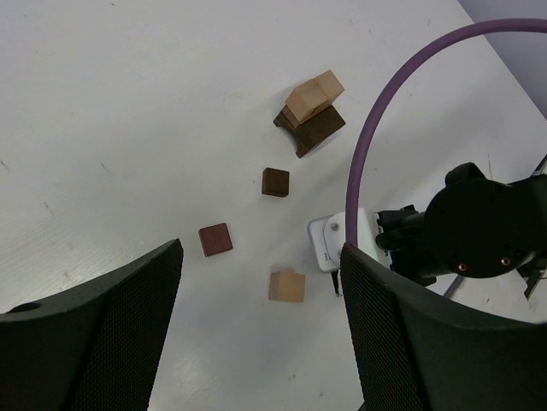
When the tower located at (309, 116) is spotted after the reddish-brown cube located at (215, 239) during a straight side-to-side glance across the photo, toward which side, left or right, is the glance moving?
right

To get the reddish-brown cube located at (215, 239) sliding away from the tower located at (309, 116), which side of it do I hit, left or right, camera view?
right

